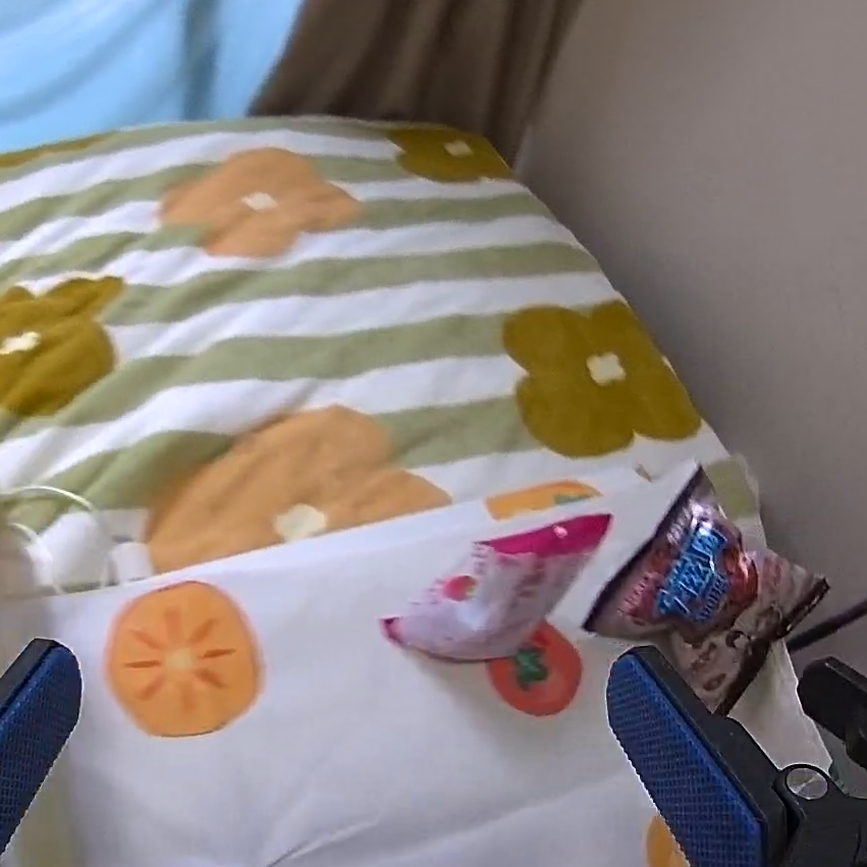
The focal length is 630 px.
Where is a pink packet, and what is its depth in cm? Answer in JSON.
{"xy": [498, 584], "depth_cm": 29.1}
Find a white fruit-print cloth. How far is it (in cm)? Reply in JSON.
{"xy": [346, 825], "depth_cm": 27.7}
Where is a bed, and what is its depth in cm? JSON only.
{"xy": [164, 293], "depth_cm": 75.7}
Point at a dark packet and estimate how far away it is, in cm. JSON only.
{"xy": [713, 581], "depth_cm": 30.6}
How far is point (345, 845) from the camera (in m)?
0.270
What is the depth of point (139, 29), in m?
1.015
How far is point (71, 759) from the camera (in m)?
0.274
